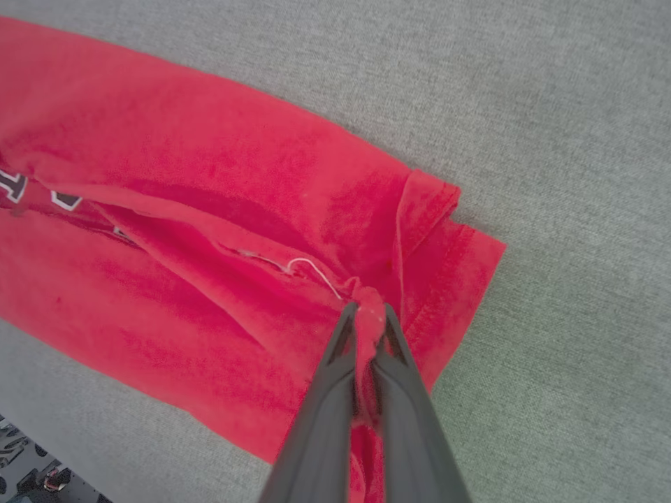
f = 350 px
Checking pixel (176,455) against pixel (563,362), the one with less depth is pixel (563,362).
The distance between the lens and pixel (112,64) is 16.9 cm.
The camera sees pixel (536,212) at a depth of 12.7 cm.
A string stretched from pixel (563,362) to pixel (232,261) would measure 13.7 cm.
